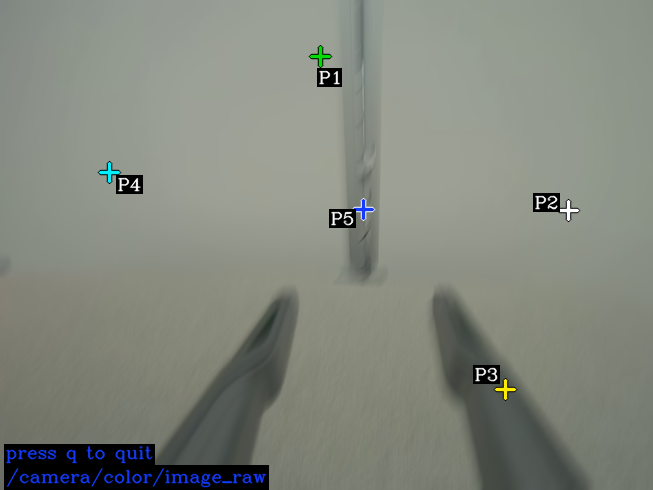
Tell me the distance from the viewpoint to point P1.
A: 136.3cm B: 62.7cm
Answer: B
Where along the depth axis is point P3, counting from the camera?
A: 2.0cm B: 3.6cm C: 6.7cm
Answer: C
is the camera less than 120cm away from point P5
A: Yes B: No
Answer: A
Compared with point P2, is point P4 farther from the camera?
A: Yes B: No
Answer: A
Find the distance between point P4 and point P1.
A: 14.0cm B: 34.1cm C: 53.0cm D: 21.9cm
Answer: C
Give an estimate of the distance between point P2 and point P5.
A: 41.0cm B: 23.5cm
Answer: A
